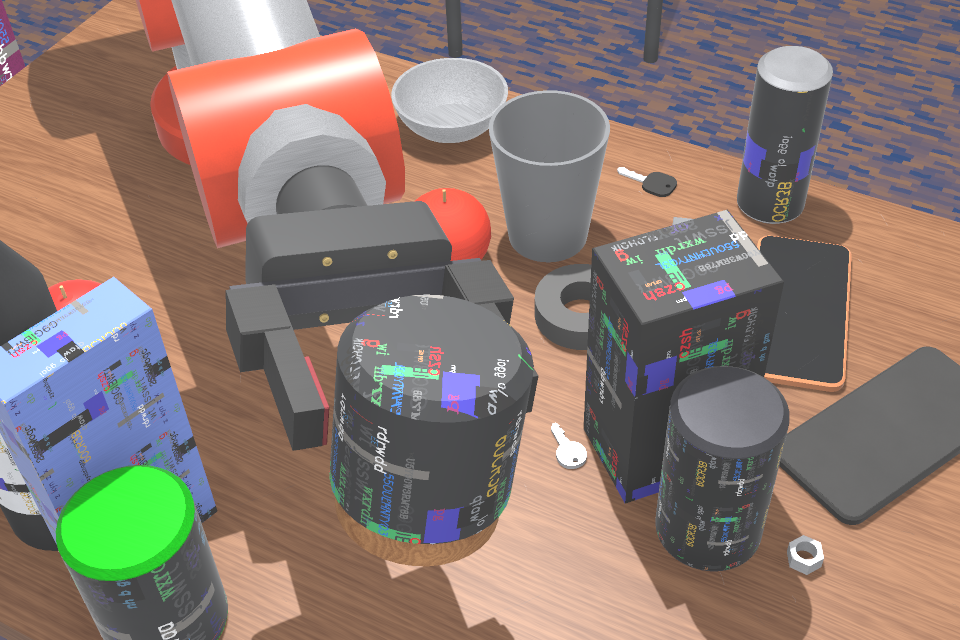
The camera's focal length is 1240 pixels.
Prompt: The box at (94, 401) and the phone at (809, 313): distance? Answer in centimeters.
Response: 50.1

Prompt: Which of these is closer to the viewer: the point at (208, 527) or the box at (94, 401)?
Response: box at (94, 401)

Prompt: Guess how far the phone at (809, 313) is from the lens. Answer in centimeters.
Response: 88.9

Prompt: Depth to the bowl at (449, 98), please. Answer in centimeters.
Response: 108.0

